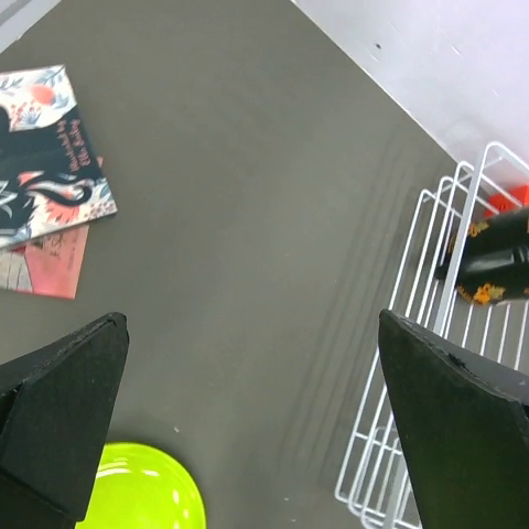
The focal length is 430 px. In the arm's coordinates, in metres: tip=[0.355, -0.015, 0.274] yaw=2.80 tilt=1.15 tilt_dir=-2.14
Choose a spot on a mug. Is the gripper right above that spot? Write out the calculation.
Mug: at (527, 252)
Going straight down, the gripper lands at: (127, 347)
Offset right in the image: about 0.359 m
Offset up in the image: about 0.092 m
Image right, in the arm's axes = (cos(yaw), sin(yaw)) = (cos(2.80), sin(2.80)) = (-0.942, 0.335)
Image up, in the arm's axes = (-sin(yaw), cos(yaw)) = (-0.335, -0.942)
Move = offset right * image right + offset up * image up = 0.359 * (-0.942, 0.335) + 0.092 * (-0.335, -0.942) = (-0.369, 0.034) m
New position = tip + move = (0.355, -0.015) + (-0.369, 0.034) = (-0.014, 0.019) m
Length of the move = sqrt((-0.369)^2 + 0.034^2) = 0.371 m
Lined up (within 0.02 m)? 0.371 >= 0.02, so no
